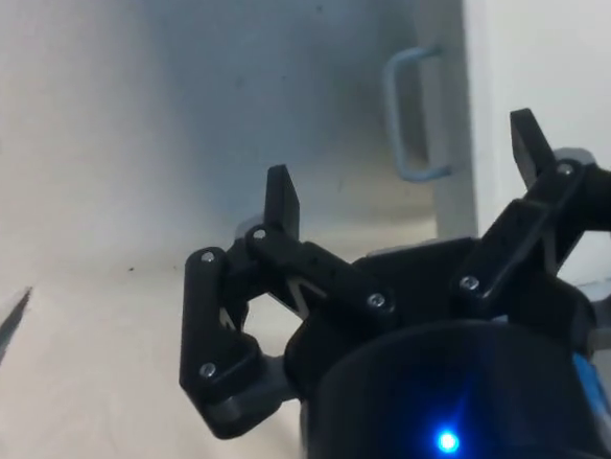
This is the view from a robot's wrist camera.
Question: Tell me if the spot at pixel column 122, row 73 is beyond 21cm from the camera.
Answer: yes

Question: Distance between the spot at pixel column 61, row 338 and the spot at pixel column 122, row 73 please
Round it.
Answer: around 20cm

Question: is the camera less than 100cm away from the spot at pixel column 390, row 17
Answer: yes

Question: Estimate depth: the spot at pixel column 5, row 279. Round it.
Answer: around 44cm

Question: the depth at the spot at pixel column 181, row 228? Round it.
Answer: around 49cm

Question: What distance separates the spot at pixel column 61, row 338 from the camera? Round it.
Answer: around 47cm

